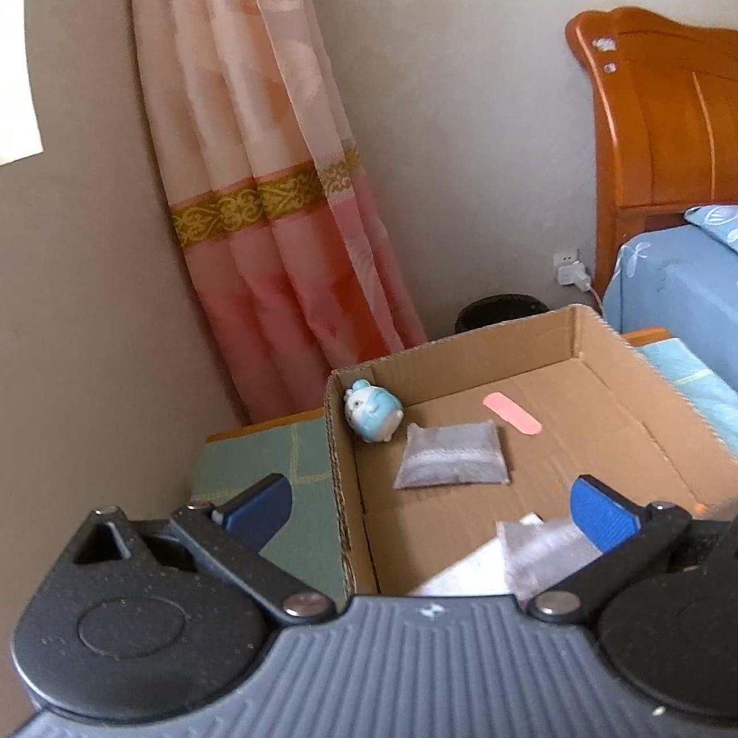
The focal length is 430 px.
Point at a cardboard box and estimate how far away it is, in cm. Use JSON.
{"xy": [614, 422], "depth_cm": 35.4}
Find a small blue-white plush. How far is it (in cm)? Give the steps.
Location: (374, 412)
Edges: (344, 397), (397, 427)
Apparent size = √((397 - 344)² + (427 - 397)²) = 61 px
Physical size ≈ 5.2 cm
Depth = focal length × physical size / apparent size = 430 × 5.2 / 61 = 36.7 cm
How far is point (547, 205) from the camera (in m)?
1.087
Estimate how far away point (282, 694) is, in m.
0.040
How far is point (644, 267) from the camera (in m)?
0.911
